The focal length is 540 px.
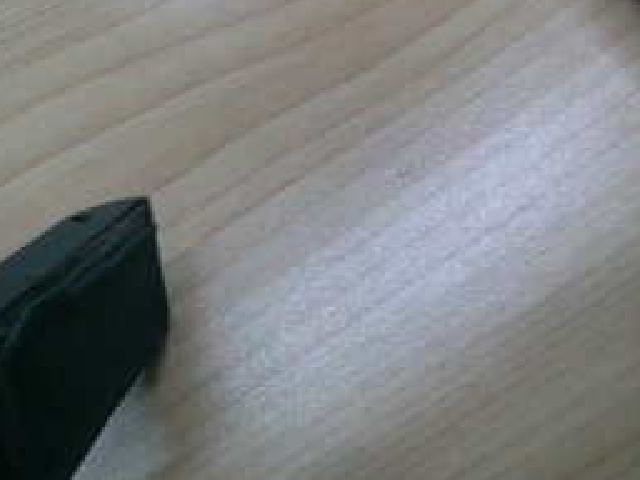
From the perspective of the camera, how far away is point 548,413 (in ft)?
0.296

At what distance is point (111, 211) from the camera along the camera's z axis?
0.083 metres

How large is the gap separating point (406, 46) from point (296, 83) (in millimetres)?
26

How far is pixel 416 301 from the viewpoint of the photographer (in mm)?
99

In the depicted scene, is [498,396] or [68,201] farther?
[68,201]

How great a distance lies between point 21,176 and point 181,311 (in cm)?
4.5

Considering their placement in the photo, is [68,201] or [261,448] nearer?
[261,448]

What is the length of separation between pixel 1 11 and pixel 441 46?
102 mm

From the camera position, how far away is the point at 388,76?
0.384ft

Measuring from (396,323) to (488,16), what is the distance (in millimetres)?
75

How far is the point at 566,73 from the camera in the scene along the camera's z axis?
11.3 cm

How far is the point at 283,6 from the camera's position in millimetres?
127

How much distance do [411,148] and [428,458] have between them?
0.194 ft

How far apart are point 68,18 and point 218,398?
0.094 m

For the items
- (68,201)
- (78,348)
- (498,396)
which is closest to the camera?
(78,348)

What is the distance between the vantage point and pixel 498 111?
111mm

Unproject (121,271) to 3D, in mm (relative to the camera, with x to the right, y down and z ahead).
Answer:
(-27, 4, 78)

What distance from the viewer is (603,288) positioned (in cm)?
9.6

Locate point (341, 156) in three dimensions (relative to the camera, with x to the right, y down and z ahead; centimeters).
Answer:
(0.5, -1.7, 11.1)

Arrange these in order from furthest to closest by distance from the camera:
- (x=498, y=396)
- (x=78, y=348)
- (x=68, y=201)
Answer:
1. (x=68, y=201)
2. (x=498, y=396)
3. (x=78, y=348)

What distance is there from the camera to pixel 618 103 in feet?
0.357

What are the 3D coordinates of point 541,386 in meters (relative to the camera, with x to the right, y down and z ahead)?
(0.039, 0.026, 0.092)
